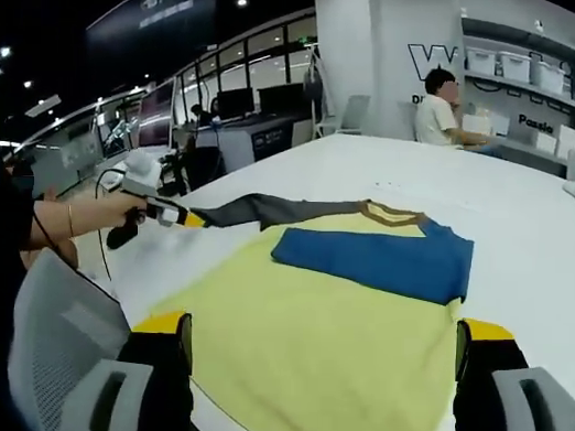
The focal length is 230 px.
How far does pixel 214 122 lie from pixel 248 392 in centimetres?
288.8

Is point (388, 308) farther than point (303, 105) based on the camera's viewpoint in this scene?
No

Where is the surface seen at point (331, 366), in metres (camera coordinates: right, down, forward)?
(0.038, 0.149, 0.191)

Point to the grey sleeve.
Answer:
(272, 208)

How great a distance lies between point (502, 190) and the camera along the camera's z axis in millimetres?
437

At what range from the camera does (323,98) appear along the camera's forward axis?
2.386m

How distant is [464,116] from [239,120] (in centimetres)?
234.7

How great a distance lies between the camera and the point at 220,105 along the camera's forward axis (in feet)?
8.442

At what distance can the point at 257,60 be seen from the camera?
3571 millimetres

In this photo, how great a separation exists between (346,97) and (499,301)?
2558 millimetres

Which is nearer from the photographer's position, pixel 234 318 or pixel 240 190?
pixel 234 318

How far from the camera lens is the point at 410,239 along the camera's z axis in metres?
0.335

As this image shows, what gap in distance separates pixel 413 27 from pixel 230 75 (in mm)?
3598

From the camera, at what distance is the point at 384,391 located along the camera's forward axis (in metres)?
0.154

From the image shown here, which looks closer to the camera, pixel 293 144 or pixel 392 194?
pixel 392 194

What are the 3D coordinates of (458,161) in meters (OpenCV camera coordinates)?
(0.617, -0.200, 0.661)

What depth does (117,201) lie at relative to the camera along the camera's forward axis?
314 mm

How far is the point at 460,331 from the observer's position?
7.5cm

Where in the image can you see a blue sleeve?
[383,258]
